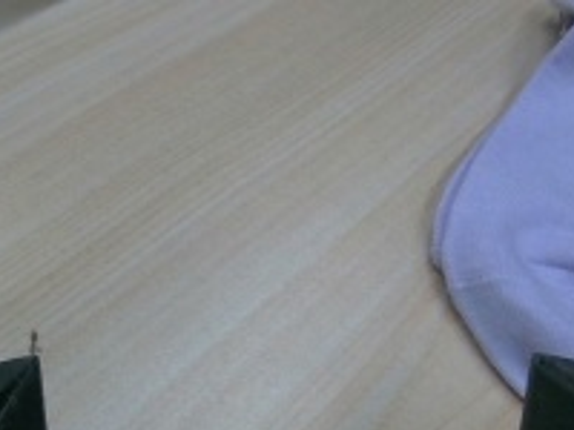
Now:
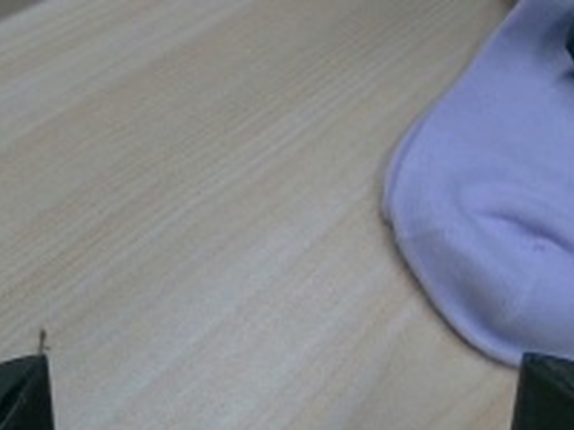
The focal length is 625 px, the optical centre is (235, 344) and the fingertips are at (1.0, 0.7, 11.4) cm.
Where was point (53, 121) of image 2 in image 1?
[103, 103]
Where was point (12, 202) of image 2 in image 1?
[65, 179]
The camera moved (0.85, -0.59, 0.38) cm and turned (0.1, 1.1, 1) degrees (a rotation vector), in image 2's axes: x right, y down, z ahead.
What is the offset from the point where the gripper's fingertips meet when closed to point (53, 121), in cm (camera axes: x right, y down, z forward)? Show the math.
In image 1: (103, 103)
Lens distortion: small
With the camera's turn undone = (103, 103) rotated by (-0.1, -1.1, -1) degrees = (86, 106)
Disparity in x = 86 - 53 = 33 px
Pixels from centre = 86 - 235 = -149 px
Depth = (focal length * move right - pixels from centre * move ahead) / disparity = (625 * 0.85 - (-149) * 0.38) / 33 = (531.25 - (-56.62)) / 33 = 587.87 / 33 = 17.8 cm
Right of the camera = (x - centre x) * depth / focal length = (53 - 235) * 17.8 / 625 = -5.2 cm
Down from the camera = (y - centre y) * depth / focal length = (121 - 344) * 17.8 / 625 = -6.4 cm
Offset = (right, down, depth) - fingertips = (-5.2, -6.4, 17.8) - (1.0, 0.7, 11.4) = (-6.2, -7.1, 6.4) cm
Between the fingers? no
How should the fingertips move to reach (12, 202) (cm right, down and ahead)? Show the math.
In image 1: (65, 179)
Lens distortion: small
With the camera's turn undone = (65, 179) rotated by (-0.1, -1.1, -1) degrees = (49, 182)
Disparity in x = 49 - 12 = 37 px
Pixels from centre = 49 - 235 = -186 px
Depth = (focal length * move right - pixels from centre * move ahead) / disparity = (625 * 0.85 - (-186) * 0.38) / 37 = (531.25 - (-70.68)) / 37 = 601.93 / 37 = 16.3 cm
Right of the camera = (x - centre x) * depth / focal length = (12 - 235) * 16.3 / 625 = -5.8 cm
Down from the camera = (y - centre y) * depth / focal length = (202 - 344) * 16.3 / 625 = -3.7 cm
Offset = (right, down, depth) - fingertips = (-5.8, -3.7, 16.3) - (1.0, 0.7, 11.4) = (-6.8, -4.4, 4.9) cm
Between the fingers? no
